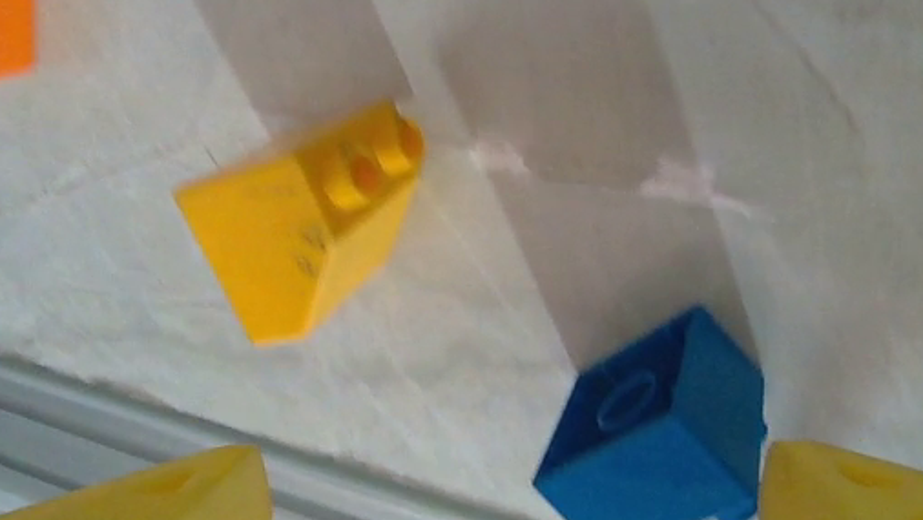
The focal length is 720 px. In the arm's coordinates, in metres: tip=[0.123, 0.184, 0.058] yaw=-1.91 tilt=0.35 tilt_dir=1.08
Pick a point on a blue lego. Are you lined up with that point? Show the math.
Blue lego: pixel (655, 436)
Where the gripper would land: (599, 295)
Gap right in the picture ≈ 0.016 m
Gap up in the picture ≈ -0.005 m
Picture right, in the arm's axes = (cos(yaw), sin(yaw)) = (cos(-1.91), sin(-1.91)) = (-0.333, -0.943)
Picture up, in the arm's axes = (-sin(yaw), cos(yaw)) = (0.943, -0.333)
Move = gap right × picture right + gap up × picture up = 0.016 × (-0.333, -0.943) + (-0.005) × (0.943, -0.333) = (-0.010, -0.013) m
Target = tip + move = (0.123, 0.184) + (-0.010, -0.013) = (0.113, 0.171) m
Length of the move = √((-0.010)² + (-0.013)²) = 0.016 m
Lined up (within 0.02 m)? 0.016 < 0.02, so yes
